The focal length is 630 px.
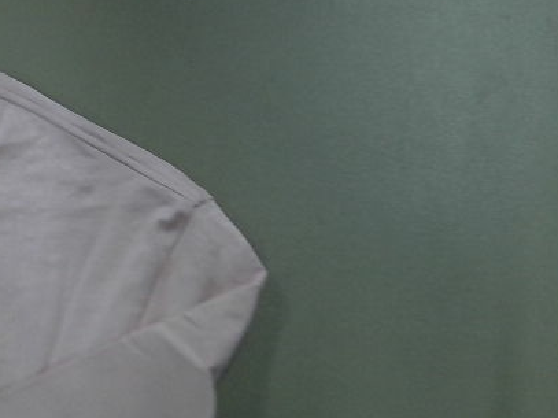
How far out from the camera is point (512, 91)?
1.064 feet

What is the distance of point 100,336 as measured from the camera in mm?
303

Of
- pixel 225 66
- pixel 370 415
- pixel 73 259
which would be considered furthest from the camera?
pixel 225 66

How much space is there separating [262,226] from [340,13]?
0.123 meters

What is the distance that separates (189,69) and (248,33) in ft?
0.121

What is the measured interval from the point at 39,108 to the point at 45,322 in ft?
0.369

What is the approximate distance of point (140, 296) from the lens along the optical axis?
0.308 metres

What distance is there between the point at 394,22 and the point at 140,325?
203 millimetres

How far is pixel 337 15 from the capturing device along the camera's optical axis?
1.116 ft

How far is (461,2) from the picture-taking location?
338 mm

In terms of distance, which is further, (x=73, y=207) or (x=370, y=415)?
(x=73, y=207)

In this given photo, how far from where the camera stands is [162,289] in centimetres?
30.8

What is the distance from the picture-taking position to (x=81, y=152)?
328mm

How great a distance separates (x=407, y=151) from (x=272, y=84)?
0.078 metres

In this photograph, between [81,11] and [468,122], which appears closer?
[468,122]

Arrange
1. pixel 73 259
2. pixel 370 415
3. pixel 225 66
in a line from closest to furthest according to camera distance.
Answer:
pixel 370 415
pixel 73 259
pixel 225 66

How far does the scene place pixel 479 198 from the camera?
311mm

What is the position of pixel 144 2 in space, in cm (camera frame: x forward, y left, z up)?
(34.9, 7.4, 11.3)

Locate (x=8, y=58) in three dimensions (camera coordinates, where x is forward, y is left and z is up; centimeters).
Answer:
(34.5, 14.7, 8.2)

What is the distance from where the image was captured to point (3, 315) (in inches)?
12.16

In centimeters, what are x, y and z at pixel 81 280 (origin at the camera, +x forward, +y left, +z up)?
(31.1, 9.7, -3.5)

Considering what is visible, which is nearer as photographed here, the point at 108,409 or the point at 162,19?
the point at 108,409

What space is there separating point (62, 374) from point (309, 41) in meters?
0.209
